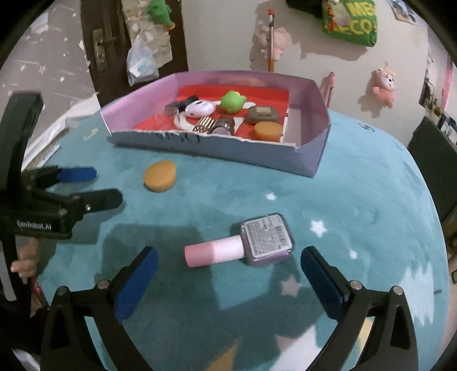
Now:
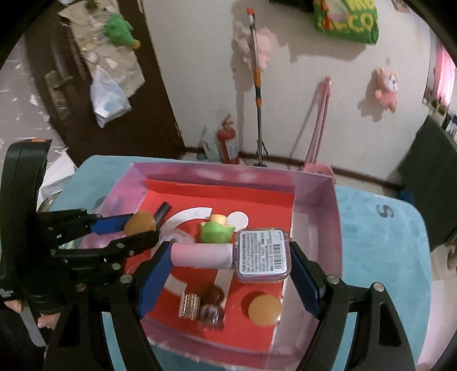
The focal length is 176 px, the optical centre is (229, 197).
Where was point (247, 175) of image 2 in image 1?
[256, 78]
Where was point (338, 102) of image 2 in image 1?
[340, 96]
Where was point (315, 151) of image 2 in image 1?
hidden
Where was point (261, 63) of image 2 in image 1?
[276, 55]
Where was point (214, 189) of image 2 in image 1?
[231, 89]
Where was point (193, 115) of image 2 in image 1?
hidden
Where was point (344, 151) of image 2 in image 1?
hidden
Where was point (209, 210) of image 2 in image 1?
hidden
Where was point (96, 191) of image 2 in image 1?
hidden
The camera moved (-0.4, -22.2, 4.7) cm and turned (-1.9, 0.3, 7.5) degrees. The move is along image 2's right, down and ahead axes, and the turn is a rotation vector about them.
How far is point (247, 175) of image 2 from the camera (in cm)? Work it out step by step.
Same point in image 1: (256, 78)
Lens distortion: too large to triangulate
Estimated depth ≈ 23.1 cm
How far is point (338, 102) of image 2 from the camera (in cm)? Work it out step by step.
Same point in image 1: (340, 96)
Lens distortion: too large to triangulate
Estimated depth ≈ 75.1 cm
